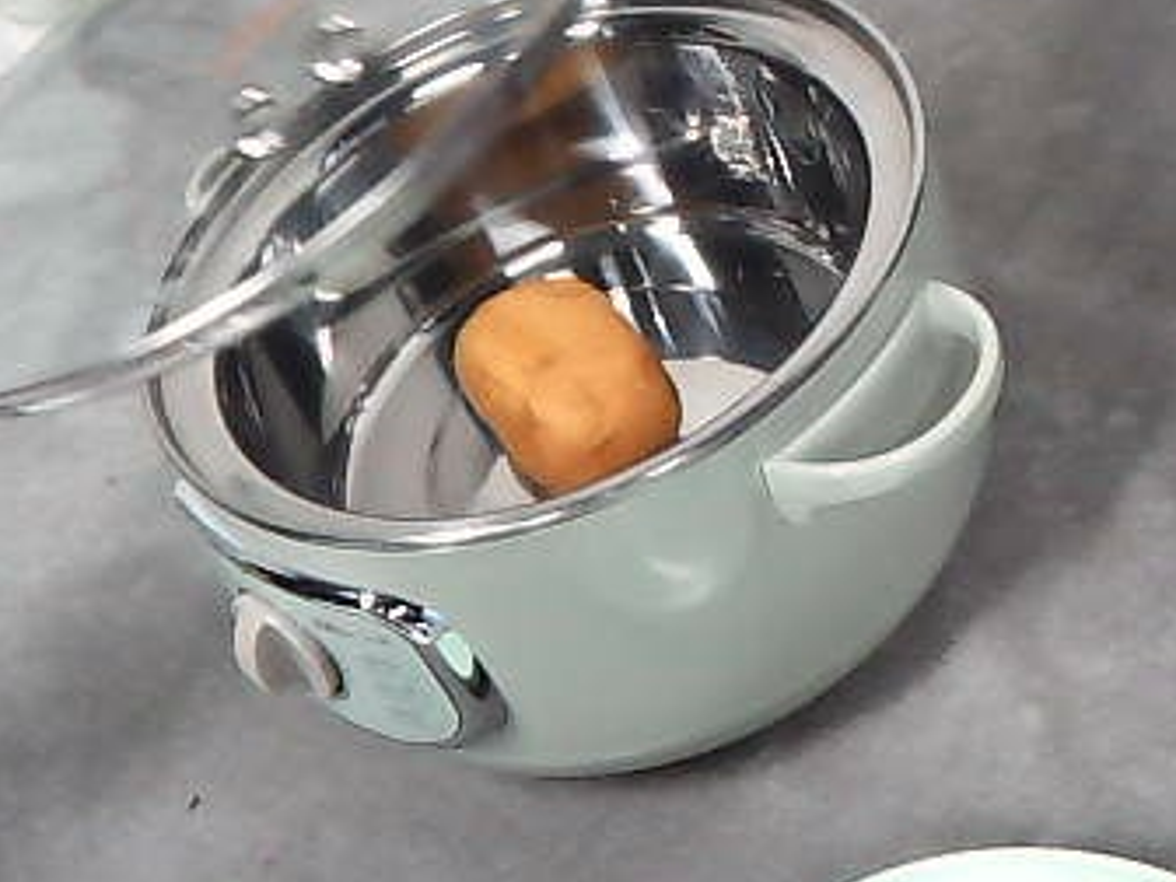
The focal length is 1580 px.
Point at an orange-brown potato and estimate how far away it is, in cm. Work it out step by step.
Pixel: (568, 383)
Opposite edges: (493, 429), (638, 332)
Size in pixels = sqrt((638 - 493)^2 + (429 - 332)^2) = 174 px
True size ≈ 5.5 cm
Distance = focal length * true size / size in pixels = 1580 * 5.5 / 174 = 49.9 cm
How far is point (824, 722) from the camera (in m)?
0.486
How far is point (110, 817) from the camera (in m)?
0.549
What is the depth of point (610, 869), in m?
0.478
